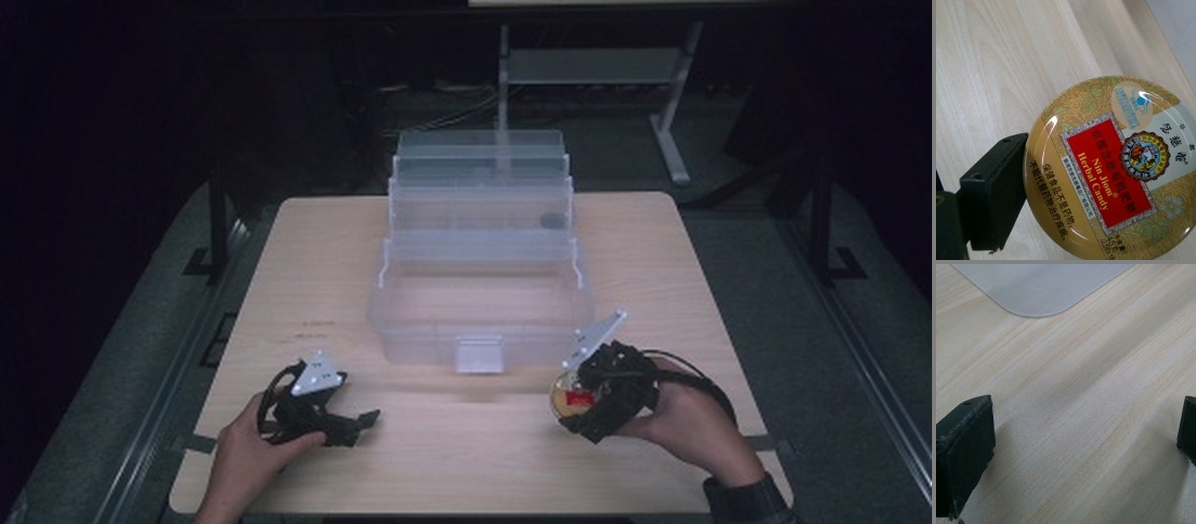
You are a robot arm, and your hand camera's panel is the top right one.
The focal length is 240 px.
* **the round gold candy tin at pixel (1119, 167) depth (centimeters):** 7.2
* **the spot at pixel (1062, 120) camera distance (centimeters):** 7.5
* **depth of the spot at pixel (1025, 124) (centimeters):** 18.7
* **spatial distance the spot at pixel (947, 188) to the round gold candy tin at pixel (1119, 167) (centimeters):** 15.6
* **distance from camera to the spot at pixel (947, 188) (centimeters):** 18.4
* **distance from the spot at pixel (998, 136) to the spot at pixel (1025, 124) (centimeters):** 2.3
